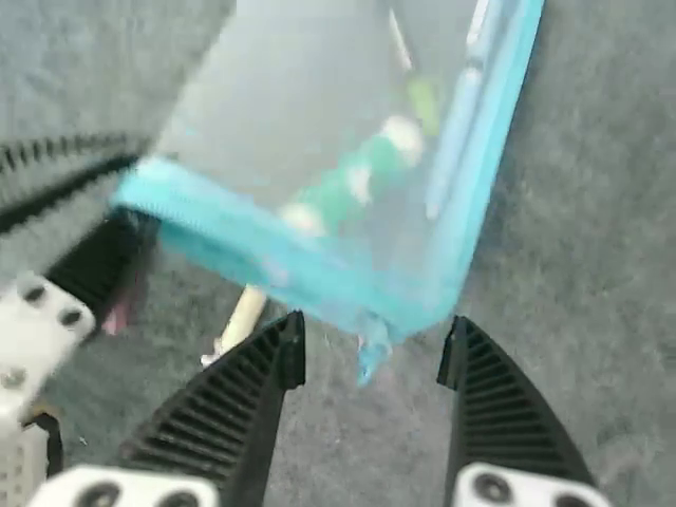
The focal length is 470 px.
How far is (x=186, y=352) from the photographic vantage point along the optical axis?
0.844ft

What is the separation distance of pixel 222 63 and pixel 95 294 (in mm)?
150

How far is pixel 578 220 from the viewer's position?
0.827ft

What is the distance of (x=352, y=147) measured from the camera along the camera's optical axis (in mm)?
240

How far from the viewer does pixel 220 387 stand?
100 mm

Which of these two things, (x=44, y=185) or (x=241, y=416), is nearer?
(x=241, y=416)

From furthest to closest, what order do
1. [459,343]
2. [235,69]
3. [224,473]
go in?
[235,69], [459,343], [224,473]

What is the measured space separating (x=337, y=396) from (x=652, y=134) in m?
0.215

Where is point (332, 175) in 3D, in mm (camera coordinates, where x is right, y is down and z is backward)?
(-8, -38, -234)

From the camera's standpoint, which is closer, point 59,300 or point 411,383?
point 59,300

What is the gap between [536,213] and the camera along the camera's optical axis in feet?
0.826

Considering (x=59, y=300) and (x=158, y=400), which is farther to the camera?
(x=158, y=400)

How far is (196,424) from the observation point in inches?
3.50

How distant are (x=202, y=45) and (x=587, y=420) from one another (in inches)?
11.15

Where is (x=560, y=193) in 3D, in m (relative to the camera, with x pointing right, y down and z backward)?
(0.111, -0.032, -0.251)

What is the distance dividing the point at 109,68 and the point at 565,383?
291 millimetres

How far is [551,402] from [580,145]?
13.8cm

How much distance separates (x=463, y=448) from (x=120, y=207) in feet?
0.385

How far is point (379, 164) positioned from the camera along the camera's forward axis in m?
0.239

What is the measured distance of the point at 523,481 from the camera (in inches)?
2.95

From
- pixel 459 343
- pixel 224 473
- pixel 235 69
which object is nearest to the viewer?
pixel 224 473

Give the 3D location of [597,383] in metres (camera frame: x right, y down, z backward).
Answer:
(0.134, 0.070, -0.258)

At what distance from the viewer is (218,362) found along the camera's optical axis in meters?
0.106
